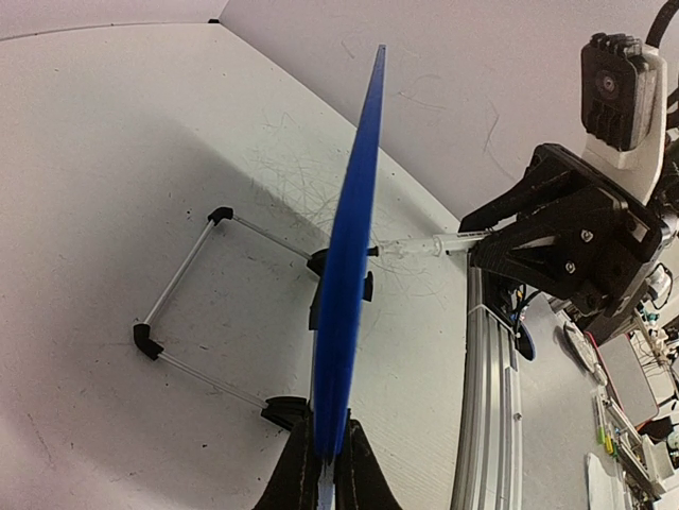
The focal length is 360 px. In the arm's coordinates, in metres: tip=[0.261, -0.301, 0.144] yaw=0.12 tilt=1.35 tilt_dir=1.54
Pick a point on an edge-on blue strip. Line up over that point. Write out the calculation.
Edge-on blue strip: at (347, 259)
Where the gripper would land: (196, 488)
Error right in the picture ≈ -0.033 m (as if seen from straight overhead; perspective puts the point's pixel right of the landing spot)
Error up in the picture ≈ 0.002 m
Picture right, in the arm's axes = (cos(yaw), sin(yaw)) = (cos(0.12), sin(0.12)) = (0.993, 0.120)
Picture up, in the arm's axes = (-sin(yaw), cos(yaw)) = (-0.120, 0.993)
Move = error right · picture right + error up · picture up = -0.033 · (0.993, 0.120) + 0.002 · (-0.120, 0.993) = (-0.033, -0.002) m
Goal = tip + move = (0.261, -0.301) + (-0.033, -0.002) = (0.228, -0.303) m
Length of the move = √((-0.033)² + (-0.002)²) = 0.033 m
Lined up before the move (within 0.02 m)? 0.033 ≥ 0.02, so no
